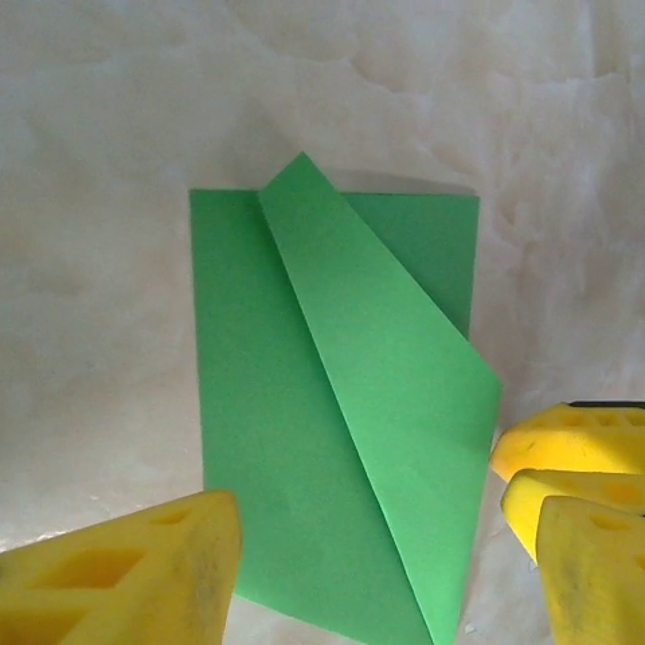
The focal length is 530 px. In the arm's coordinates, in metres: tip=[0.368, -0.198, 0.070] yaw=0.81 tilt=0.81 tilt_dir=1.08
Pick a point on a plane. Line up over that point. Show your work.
Plane: at (312, 444)
Spot straight below the gripper: (233, 424)
Gap right in the picture ≈ 0.023 m
Gap up in the picture ≈ -0.014 m
Picture right, in the arm's axes = (cos(yaw), sin(yaw)) = (cos(0.81), sin(0.81)) = (0.689, 0.724)
Picture up, in the arm's axes = (-sin(yaw), cos(yaw)) = (-0.724, 0.689)
Move = gap right × picture right + gap up × picture up = 0.023 × (0.689, 0.724) + (-0.014) × (-0.724, 0.689) = (0.026, 0.007) m
Target = tip + move = (0.368, -0.198) + (0.026, 0.007) = (0.394, -0.191) m
Distance to move = √(0.026² + 0.007²) = 0.027 m
Lined up to begin with (within 0.02 m)? 0.027 ≥ 0.02, so no
